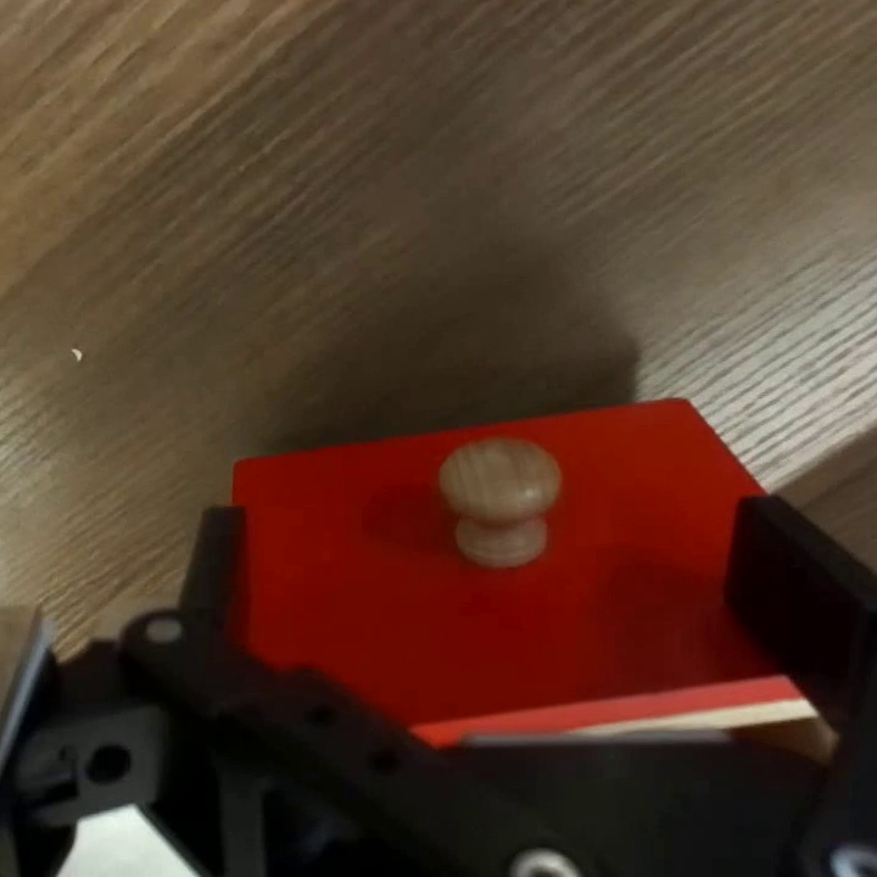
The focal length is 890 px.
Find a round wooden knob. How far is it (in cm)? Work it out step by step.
Position in the image: (502, 470)
Edge pixels: (488, 440), (524, 561)
Apparent size = √((524 − 488)² + (561 − 440)²) = 126 px
Actual size ≈ 2.5 cm
Depth = focal length × actual size / apparent size = 890 × 2.5 / 126 = 17.7 cm
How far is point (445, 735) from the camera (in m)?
0.147
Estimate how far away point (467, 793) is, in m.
0.076
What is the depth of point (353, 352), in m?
0.234
